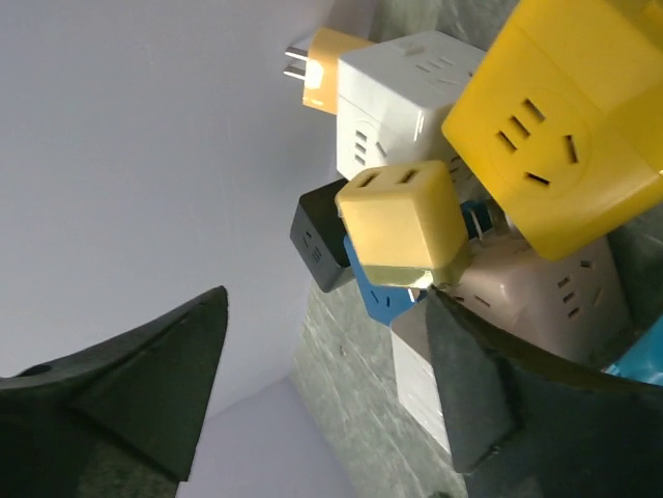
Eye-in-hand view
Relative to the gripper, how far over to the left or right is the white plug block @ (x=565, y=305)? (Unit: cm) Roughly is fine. 9 centimeters to the right
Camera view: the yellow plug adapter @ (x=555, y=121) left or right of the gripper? right
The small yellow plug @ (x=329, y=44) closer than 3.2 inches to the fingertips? no
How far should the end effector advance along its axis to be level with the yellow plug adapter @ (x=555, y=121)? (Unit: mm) 11 millimeters
